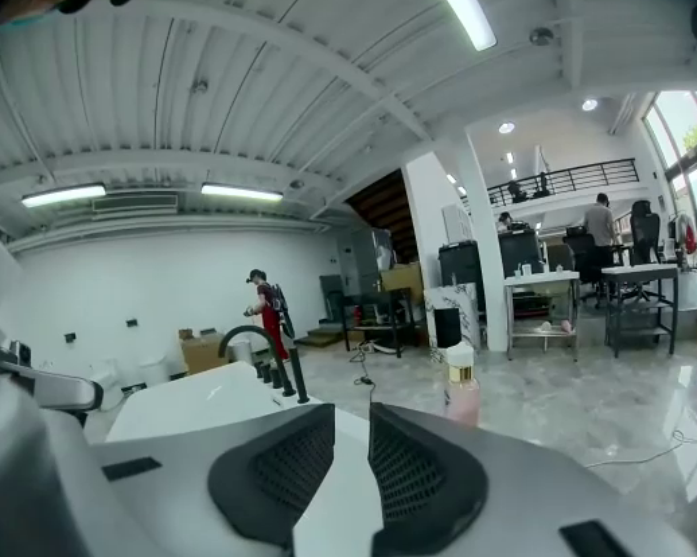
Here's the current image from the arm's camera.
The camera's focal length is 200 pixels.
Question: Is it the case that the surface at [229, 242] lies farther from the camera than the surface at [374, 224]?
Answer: nope

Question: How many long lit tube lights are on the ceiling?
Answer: Three tube lights

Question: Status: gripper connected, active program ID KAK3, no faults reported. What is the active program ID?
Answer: The active program ID is KAK3.

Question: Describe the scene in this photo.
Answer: This is a large, bright indoor space with a ribbed ceiling, pale walls and a shiny floor, seen from just behind a gripper with dark, ridged fingers. A bottle and a curved black tap are close to the gripper, and a person with something on their back stands further away. On the right are work tables, office chairs and a raised area with a black railing.

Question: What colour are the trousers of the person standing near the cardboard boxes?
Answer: Red

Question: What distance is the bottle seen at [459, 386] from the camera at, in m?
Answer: 0.24 metres

